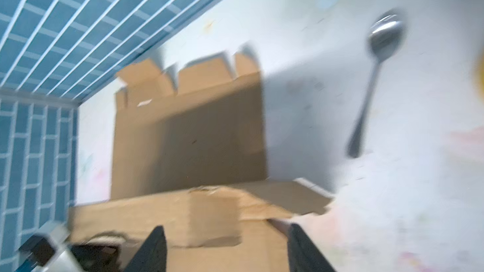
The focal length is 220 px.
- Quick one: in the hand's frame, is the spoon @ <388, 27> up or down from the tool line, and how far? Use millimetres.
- Up by 47 millimetres
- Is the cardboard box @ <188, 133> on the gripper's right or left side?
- Left
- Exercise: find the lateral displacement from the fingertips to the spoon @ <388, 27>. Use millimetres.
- Right by 208 millimetres
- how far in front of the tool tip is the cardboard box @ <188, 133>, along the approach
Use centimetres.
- Roughly 33.2 centimetres
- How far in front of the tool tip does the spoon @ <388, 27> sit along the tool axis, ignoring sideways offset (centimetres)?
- Roughly 22.7 centimetres
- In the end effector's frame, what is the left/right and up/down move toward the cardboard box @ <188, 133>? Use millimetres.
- Left by 68 millimetres, down by 165 millimetres
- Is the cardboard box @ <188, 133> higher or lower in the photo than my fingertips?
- Higher
